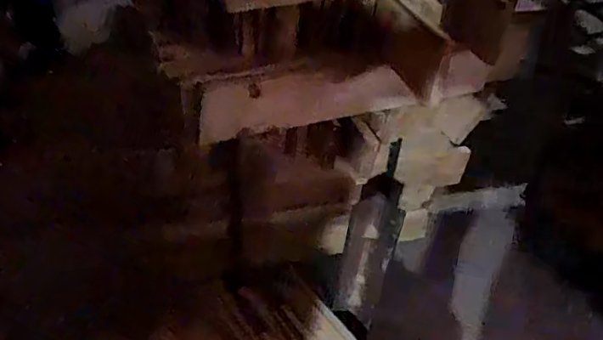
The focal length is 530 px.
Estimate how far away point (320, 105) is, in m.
0.674
